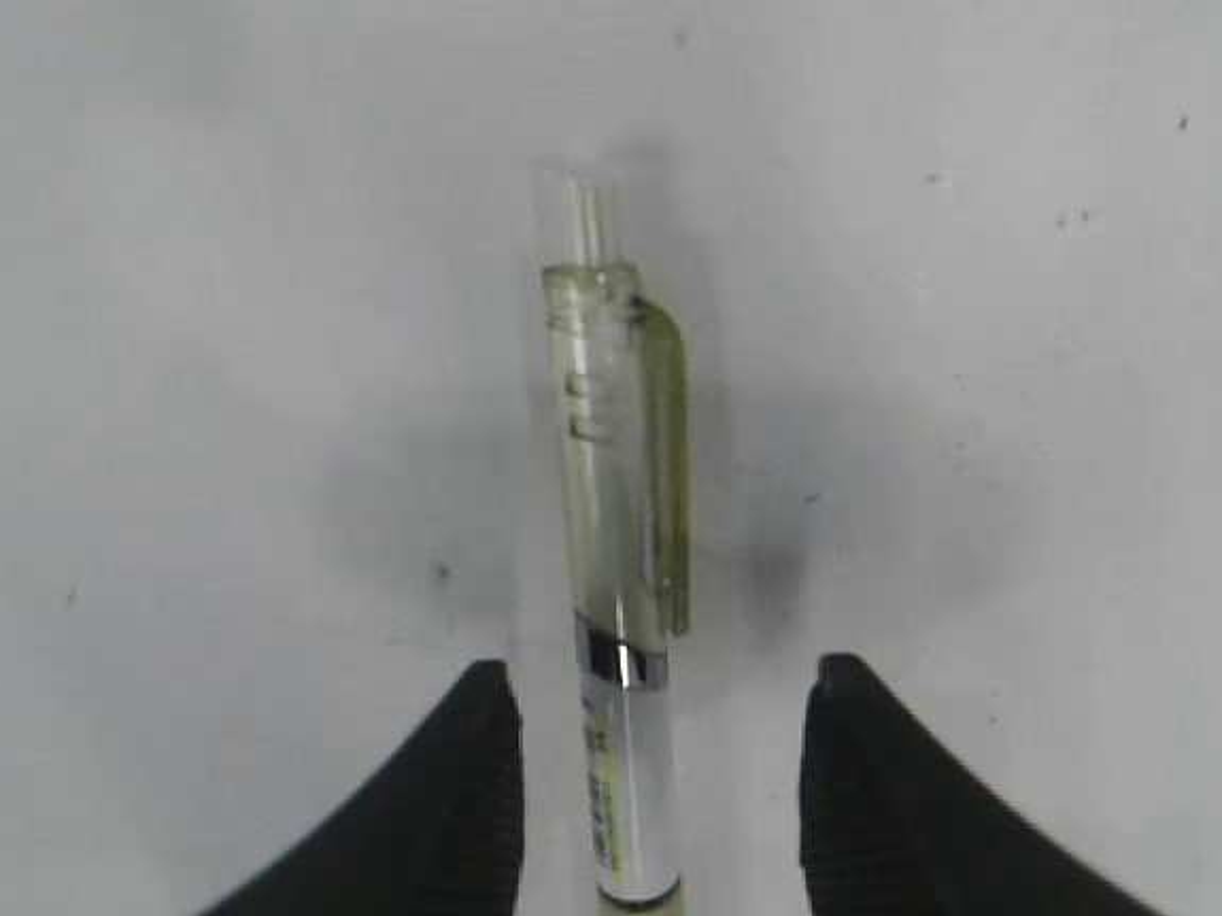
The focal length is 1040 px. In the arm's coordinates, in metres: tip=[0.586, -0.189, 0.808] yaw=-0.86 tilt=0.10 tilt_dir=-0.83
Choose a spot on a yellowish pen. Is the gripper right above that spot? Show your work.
Yellowish pen: at (617, 638)
Going straight down, the gripper lands at: (648, 647)
Gap right in the image ≈ -0.004 m
Gap up in the image ≈ 0.001 m
Image right, in the arm's axes = (cos(yaw), sin(yaw)) = (cos(-0.86), sin(-0.86)) = (0.652, -0.758)
Image up, in the arm's axes = (-sin(yaw), cos(yaw)) = (0.758, 0.652)
Move = gap right × image right + gap up × image up = -0.004 × (0.652, -0.758) + 0.001 × (0.758, 0.652) = (-0.002, 0.004) m
Target = tip + move = (0.586, -0.189) + (-0.002, 0.004) = (0.584, -0.185) m
Length of the move = √((-0.002)² + 0.004²) = 0.004 m
Lined up (within 0.02 m)? 0.004 < 0.02, so yes
